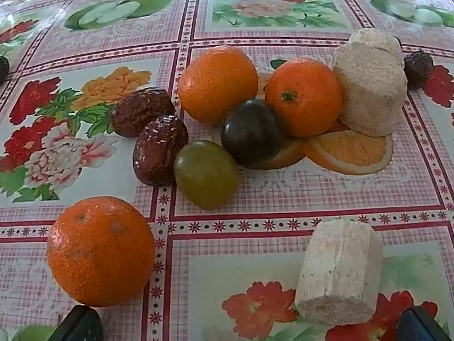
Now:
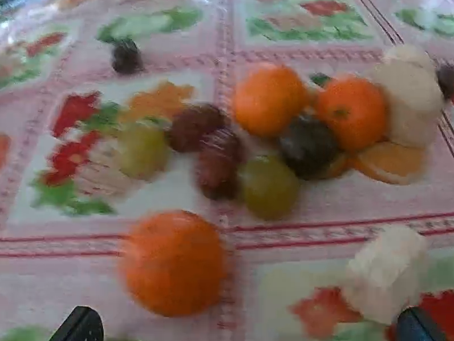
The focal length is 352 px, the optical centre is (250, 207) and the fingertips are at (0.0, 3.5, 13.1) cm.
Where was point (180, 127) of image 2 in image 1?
[125, 113]
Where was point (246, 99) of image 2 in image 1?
[189, 83]
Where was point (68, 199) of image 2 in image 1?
[17, 185]
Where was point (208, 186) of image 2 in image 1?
[144, 173]
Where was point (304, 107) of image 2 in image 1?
[256, 92]
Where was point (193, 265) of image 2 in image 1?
[118, 254]
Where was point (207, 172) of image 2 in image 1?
[143, 158]
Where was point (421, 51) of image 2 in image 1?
[389, 36]
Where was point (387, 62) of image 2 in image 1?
[349, 46]
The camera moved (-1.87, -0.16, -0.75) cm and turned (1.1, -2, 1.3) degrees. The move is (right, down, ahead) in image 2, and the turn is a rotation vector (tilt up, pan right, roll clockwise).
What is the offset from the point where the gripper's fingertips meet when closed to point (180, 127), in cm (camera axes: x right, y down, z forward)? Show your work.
Same point in image 1: (125, 113)
Lens distortion: too large to triangulate
Depth by eye ~ 15.5 cm
Right of the camera = (x - centre x) * depth / focal length = (180 - 250) * 15.5 / 352 = -3.1 cm
Down from the camera = (y - centre y) * depth / focal length = (127 - 207) * 15.5 / 352 = -3.5 cm
Offset = (right, down, depth) - fingertips = (-3.1, -3.5, 15.5) - (0.0, 3.5, 13.1) = (-3.1, -7.0, 2.4) cm
Would closing now pinch that exact spot? no
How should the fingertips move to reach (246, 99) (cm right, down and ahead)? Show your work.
Same point in image 1: (189, 83)
Lens distortion: small
With the camera's turn undone = (189, 83) rotated by (-1.1, 2, -1.3) degrees = (199, 92)
Disparity in x = 199 - 246 = -47 px
Pixels from centre = 199 - 250 = -51 px
Depth = (focal length * move right - pixels from centre * move ahead) / disparity = (352 * (-1.87) - (-51) * (-0.75)) / (-47) = (-658.24 - 38.25) / (-47) = -696.49 / (-47) = 14.8 cm
Right of the camera ~ -0.2 cm
Down from the camera ~ -4.7 cm
Offset = (right, down, depth) - fingertips = (-0.2, -4.7, 14.8) - (0.0, 3.5, 13.1) = (-0.2, -8.2, 1.7) cm
Would closing now pinch that exact spot? no
